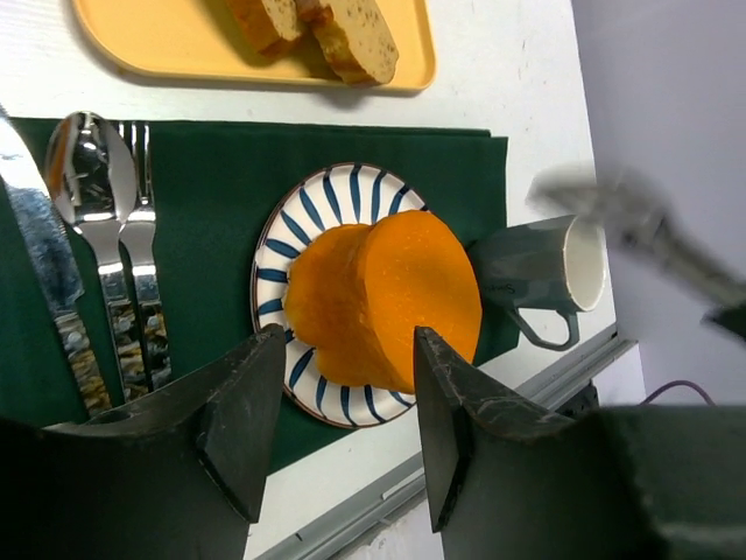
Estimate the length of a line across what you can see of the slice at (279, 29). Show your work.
Real span ≈ 4.3 cm
Endpoints: (241, 29), (305, 29)
Span in the image = 305 - 241 = 64 px
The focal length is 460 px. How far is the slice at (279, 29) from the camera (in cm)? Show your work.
Depth = focal length * real span / span in the image = 460 * 4.3 / 64 = 30.9 cm
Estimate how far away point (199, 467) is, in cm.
7.5
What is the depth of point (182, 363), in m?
0.273
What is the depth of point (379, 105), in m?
0.406
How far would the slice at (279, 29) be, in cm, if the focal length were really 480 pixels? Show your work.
Depth = focal length * real span / span in the image = 480 * 4.3 / 64 = 32.2 cm
